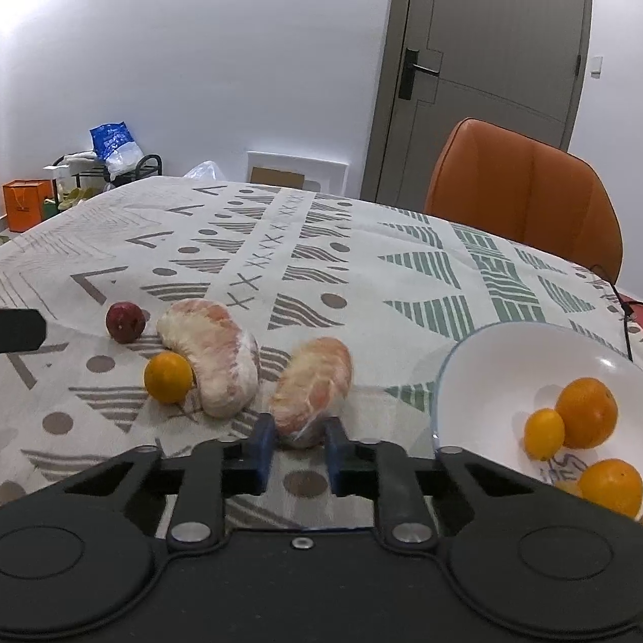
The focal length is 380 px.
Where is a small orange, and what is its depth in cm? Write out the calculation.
Position in the image: (169, 375)
Opposite edges: (154, 399), (182, 356)
Apparent size = √((182 − 154)² + (399 − 356)²) = 51 px
Actual size ≈ 2.5 cm
Depth = focal length × actual size / apparent size = 380 × 2.5 / 51 = 18.6 cm
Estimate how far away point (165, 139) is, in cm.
160.5
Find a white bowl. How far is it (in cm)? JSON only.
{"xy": [459, 369], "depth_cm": 16.9}
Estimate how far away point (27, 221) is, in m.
1.848
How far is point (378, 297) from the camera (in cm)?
27.4
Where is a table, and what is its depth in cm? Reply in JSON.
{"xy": [394, 283], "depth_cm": 29.7}
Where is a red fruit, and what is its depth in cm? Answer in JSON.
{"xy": [124, 321], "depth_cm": 20.4}
